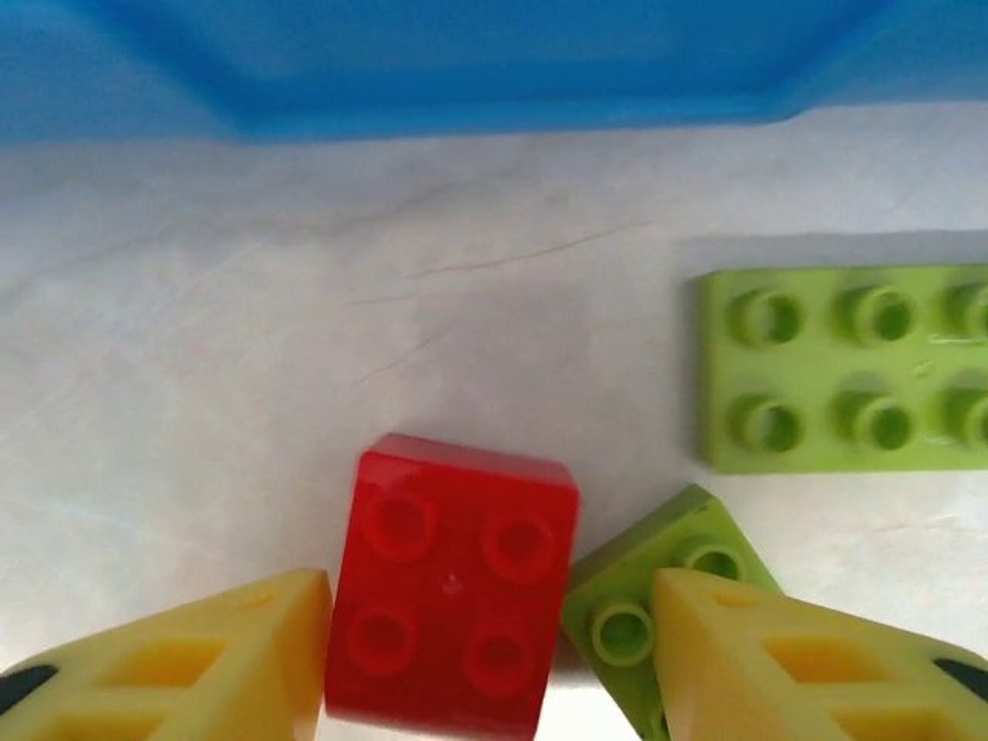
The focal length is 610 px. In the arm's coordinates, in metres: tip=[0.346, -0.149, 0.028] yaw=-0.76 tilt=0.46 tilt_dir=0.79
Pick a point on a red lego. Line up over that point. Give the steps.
Red lego: at (451, 587)
Where the gripper would land: (490, 601)
Offset right in the image ~ -0.006 m
Offset up in the image ~ 0.007 m
Image right, in the arm's axes = (cos(yaw), sin(yaw)) = (cos(-0.76), sin(-0.76)) = (0.725, -0.689)
Image up, in the arm's axes = (-sin(yaw), cos(yaw)) = (0.689, 0.725)
Move = offset right * image right + offset up * image up = -0.006 * (0.725, -0.689) + 0.007 * (0.689, 0.725) = (0.000, 0.009) m
Target = tip + move = (0.346, -0.149) + (0.000, 0.009) = (0.346, -0.140) m
Distance to move = sqrt(0.000**2 + 0.009**2) = 0.009 m
Lined up to begin with (within 0.02 m)? 0.009 < 0.02, so yes
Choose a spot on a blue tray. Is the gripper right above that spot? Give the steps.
Blue tray: at (90, 68)
Where the gripper would land: (490, 601)
Offset right in the image ~ -0.041 m
Offset up in the image ~ 0.067 m
Image right, in the arm's axes = (cos(yaw), sin(yaw)) = (cos(-0.76), sin(-0.76)) = (0.725, -0.689)
Image up, in the arm's axes = (-sin(yaw), cos(yaw)) = (0.689, 0.725)
Move = offset right * image right + offset up * image up = -0.041 * (0.725, -0.689) + 0.067 * (0.689, 0.725) = (0.016, 0.077) m
Target = tip + move = (0.346, -0.149) + (0.016, 0.077) = (0.362, -0.072) m
Distance to move = sqrt(0.016**2 + 0.077**2) = 0.079 m
Lined up (within 0.02 m)? 0.079 >= 0.02, so no
